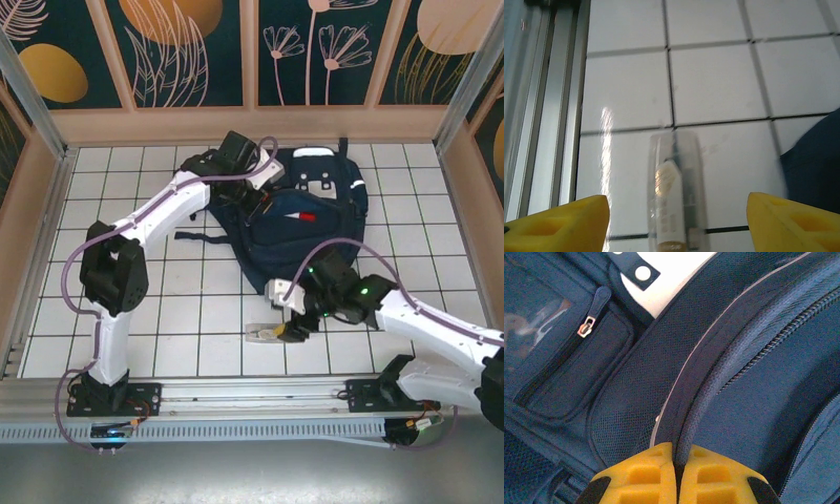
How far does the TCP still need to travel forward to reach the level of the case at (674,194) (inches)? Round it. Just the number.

3

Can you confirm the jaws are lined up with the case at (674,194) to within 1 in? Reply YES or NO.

NO.

